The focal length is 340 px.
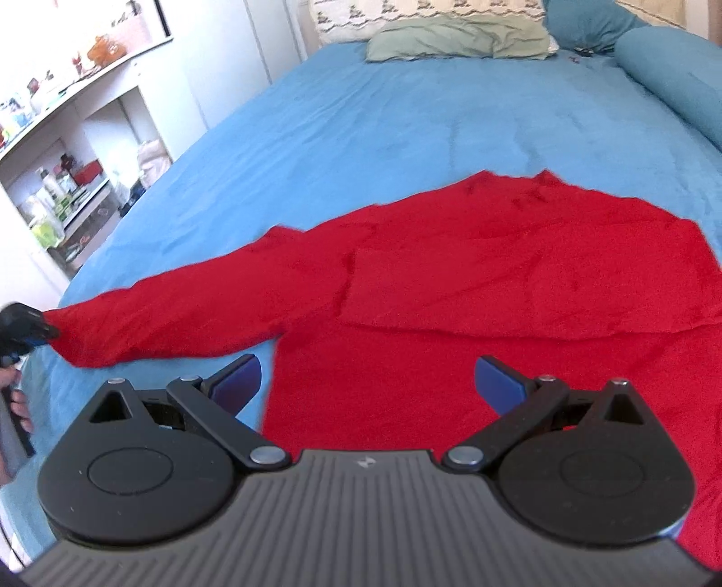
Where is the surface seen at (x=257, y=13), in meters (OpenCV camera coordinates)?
(-0.490, -1.222, 1.034)

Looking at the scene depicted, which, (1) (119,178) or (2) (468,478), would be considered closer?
(2) (468,478)

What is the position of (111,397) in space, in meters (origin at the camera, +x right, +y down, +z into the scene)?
(-0.073, 0.030, 0.071)

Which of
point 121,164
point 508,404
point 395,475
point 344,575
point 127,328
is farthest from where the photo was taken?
point 121,164

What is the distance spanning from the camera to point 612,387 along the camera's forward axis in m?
0.075

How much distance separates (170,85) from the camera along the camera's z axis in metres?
0.669

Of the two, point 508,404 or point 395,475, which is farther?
point 508,404

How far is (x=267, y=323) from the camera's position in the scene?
0.310 m

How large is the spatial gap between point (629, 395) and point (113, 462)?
0.125m

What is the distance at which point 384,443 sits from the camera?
221 millimetres

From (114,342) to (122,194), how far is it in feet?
2.705

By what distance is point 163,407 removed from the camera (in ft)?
0.253

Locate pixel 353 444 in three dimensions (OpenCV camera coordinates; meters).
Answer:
(-0.011, 0.110, 0.224)

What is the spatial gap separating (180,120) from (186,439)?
98.1 cm

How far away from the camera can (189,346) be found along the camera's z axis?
0.309 metres

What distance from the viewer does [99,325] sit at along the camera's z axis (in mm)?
344

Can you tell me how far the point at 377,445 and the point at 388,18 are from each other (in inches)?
60.71

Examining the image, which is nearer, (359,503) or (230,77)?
(359,503)

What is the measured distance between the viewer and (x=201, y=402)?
7.6cm

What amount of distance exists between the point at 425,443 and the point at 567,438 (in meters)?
0.177

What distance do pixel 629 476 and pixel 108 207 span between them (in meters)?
1.231

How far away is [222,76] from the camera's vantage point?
929 millimetres

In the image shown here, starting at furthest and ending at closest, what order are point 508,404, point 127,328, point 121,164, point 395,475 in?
point 121,164 → point 127,328 → point 508,404 → point 395,475
